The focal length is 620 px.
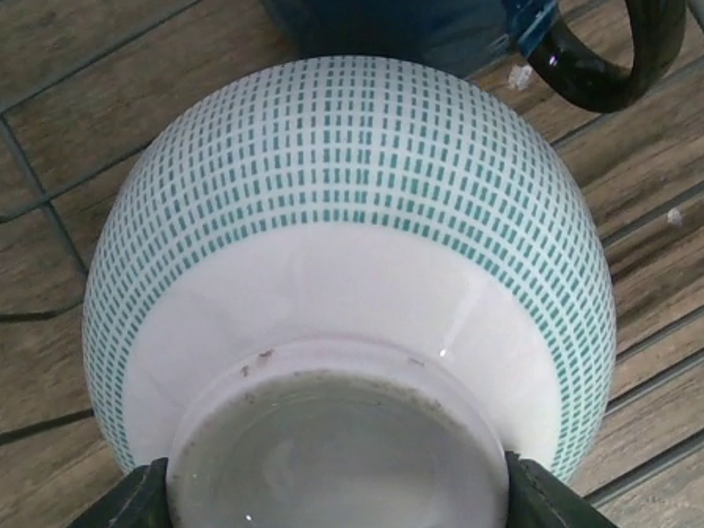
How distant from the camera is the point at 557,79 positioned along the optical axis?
156mm

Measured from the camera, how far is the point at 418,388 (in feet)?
0.258

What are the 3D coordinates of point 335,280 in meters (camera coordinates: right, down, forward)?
(-0.002, 0.002, 0.086)

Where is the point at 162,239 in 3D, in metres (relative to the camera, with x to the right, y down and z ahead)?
(-0.029, -0.004, 0.094)

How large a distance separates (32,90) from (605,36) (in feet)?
0.587

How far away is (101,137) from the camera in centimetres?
19.3

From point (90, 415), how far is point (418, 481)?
0.136m

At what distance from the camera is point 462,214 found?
9.1 cm

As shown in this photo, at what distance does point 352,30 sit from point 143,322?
0.096 m

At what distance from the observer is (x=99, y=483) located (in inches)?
7.31

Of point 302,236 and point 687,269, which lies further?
point 687,269

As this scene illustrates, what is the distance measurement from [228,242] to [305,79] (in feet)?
0.103

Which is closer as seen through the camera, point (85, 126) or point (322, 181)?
point (322, 181)

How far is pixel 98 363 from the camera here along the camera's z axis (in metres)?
0.104

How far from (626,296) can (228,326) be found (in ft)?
0.487

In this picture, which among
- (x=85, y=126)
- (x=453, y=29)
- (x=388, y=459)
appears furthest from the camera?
(x=85, y=126)

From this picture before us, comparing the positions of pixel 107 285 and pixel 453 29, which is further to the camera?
pixel 453 29

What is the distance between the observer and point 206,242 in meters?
0.090

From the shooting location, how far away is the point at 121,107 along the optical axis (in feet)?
0.636

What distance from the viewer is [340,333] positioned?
8.6 cm

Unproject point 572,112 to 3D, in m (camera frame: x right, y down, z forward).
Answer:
(0.070, -0.048, 0.198)

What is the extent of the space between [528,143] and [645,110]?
11.5cm

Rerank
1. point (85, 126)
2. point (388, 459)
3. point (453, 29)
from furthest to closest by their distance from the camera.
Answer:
point (85, 126)
point (453, 29)
point (388, 459)
